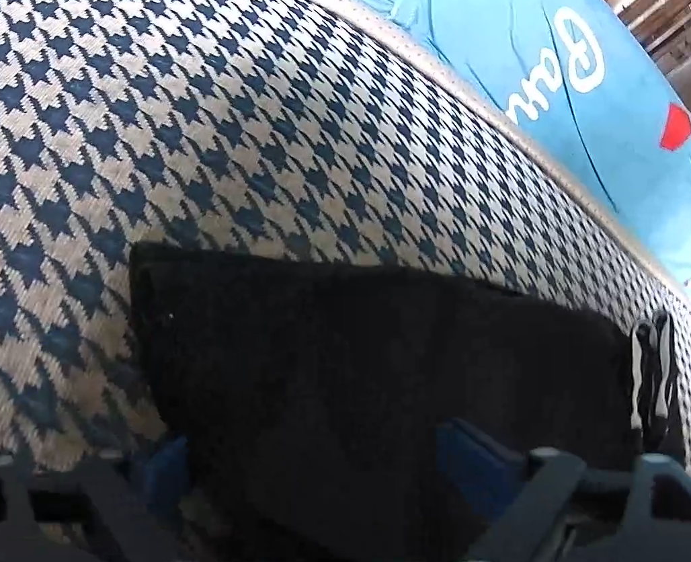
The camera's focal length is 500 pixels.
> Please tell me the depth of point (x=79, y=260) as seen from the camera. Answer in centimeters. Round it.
16 centimeters.
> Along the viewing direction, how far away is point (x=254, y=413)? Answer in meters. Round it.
0.15 meters.
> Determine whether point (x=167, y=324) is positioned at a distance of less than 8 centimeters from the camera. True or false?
False.
